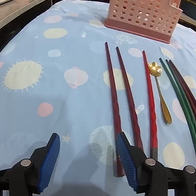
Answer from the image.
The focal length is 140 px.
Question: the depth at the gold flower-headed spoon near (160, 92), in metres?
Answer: 0.207 metres

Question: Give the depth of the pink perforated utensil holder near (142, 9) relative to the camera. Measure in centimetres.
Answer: 27.3 centimetres

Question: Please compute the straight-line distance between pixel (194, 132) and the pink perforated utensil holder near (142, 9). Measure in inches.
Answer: 11.0 inches

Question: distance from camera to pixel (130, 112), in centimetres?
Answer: 17.5 centimetres

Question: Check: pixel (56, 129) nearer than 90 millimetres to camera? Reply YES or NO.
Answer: NO

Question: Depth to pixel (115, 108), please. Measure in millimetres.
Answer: 174 millimetres

